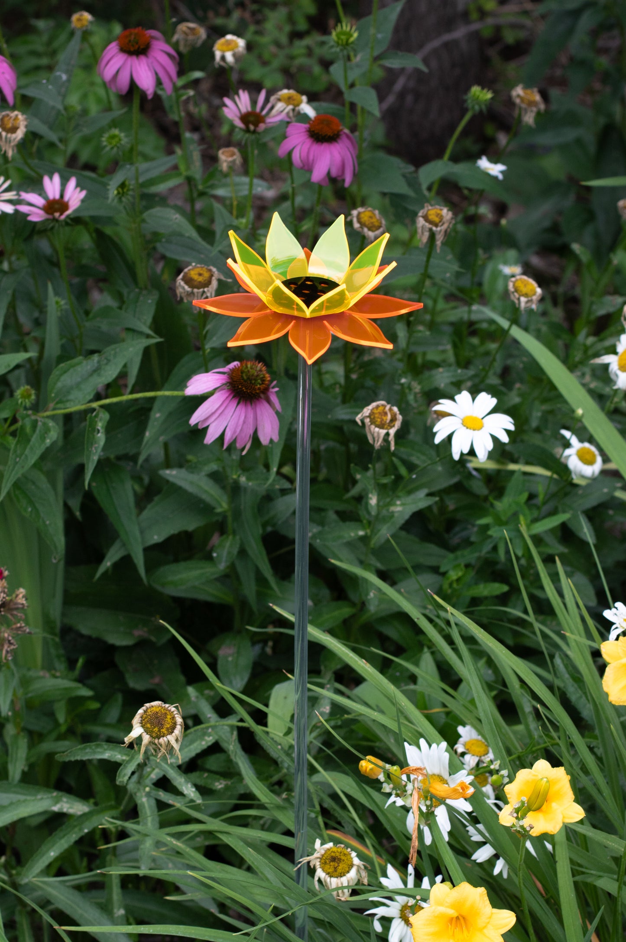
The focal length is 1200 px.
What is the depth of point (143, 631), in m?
1.151
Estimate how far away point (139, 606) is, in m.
1.167
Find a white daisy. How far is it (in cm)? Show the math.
Pixel: (471, 424)
Opposite edges: (433, 411), (513, 431)
Size in pixels = √((513 - 433)² + (431 - 411)²) = 82 px
True size ≈ 7.1 cm
Distance = focal length · true size / size in pixels = 1200 · 7.1 / 82 = 103.9 cm
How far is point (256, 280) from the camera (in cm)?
69.5
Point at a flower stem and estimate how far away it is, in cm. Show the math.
Pixel: (250, 181)
Opposite edges: (248, 228), (251, 135)
Size in pixels = √((251 - 248)² + (228 - 135)²) = 93 px
True size ≈ 8.8 cm
Distance = focal length · true size / size in pixels = 1200 · 8.8 / 93 = 113.5 cm
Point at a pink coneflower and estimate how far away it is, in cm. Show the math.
Pixel: (237, 403)
Opposite edges: (191, 377), (277, 427)
Size in pixels = √((277 - 191)² + (427 - 377)²) = 99 px
True size ≈ 7.6 cm
Distance = focal length · true size / size in pixels = 1200 · 7.6 / 99 = 92.1 cm
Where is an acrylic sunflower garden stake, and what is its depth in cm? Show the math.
Pixel: (312, 326)
Opposite edges: (301, 937), (340, 218)
Size in pixels = √((340 - 301)² + (937 - 218)²) = 720 px
True size ≈ 42.3 cm
Distance = focal length · true size / size in pixels = 1200 · 42.3 / 720 = 70.5 cm
